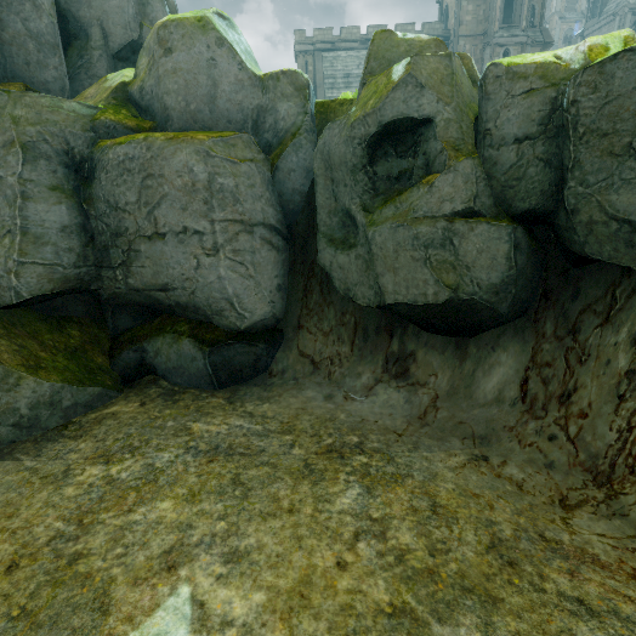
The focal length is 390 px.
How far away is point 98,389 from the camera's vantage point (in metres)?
8.69

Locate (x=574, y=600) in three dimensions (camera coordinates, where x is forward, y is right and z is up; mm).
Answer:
(4433, 2824, -3123)

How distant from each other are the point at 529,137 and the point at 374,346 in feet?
16.6

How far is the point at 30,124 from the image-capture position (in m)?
8.22

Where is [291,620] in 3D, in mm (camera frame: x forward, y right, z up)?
(4153, -292, -3277)

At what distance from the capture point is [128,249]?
9.32 m

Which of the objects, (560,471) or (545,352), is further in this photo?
(545,352)

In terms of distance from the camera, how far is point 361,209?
26.6ft

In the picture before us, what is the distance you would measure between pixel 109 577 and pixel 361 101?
346 inches

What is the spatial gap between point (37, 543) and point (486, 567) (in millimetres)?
5893

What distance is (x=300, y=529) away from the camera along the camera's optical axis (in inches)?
210

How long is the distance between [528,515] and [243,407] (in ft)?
18.2

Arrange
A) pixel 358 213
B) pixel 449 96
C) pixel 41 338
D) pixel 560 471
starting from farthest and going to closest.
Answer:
pixel 41 338 > pixel 358 213 > pixel 449 96 > pixel 560 471

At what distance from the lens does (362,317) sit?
9.66 metres

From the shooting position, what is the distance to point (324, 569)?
15.6 feet

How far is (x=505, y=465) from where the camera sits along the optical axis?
656 centimetres

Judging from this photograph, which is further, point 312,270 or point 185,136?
point 312,270

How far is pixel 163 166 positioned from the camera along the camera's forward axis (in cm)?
835

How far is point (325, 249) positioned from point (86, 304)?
6.58 meters

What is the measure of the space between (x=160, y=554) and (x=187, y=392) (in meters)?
4.66

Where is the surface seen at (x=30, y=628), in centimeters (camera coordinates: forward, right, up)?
(402, -314, -339)

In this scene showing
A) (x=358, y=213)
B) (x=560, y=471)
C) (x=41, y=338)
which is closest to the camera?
(x=560, y=471)

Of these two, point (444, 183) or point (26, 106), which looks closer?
point (444, 183)
